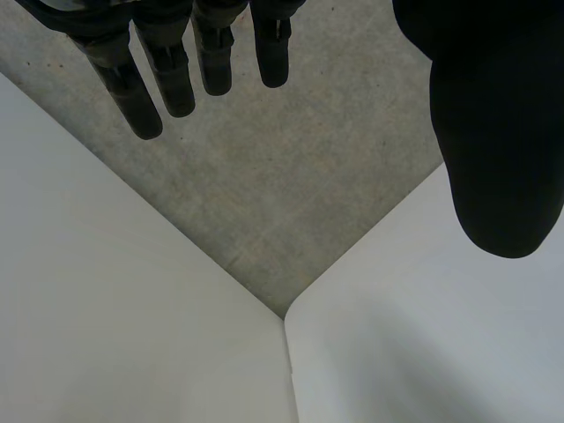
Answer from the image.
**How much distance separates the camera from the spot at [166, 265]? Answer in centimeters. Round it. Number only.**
48

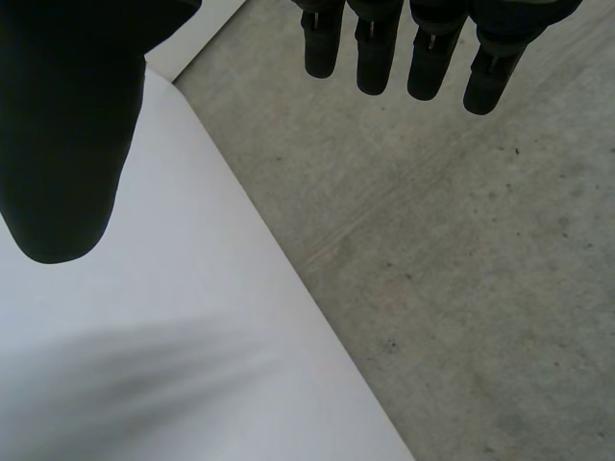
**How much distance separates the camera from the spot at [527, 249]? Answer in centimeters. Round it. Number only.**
58

